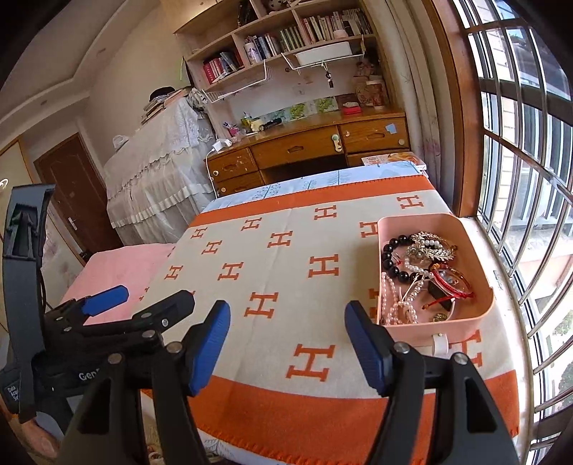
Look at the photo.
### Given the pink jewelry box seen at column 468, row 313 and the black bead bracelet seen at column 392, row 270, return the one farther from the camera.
the black bead bracelet

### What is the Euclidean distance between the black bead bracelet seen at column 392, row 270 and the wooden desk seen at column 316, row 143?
93.9 centimeters

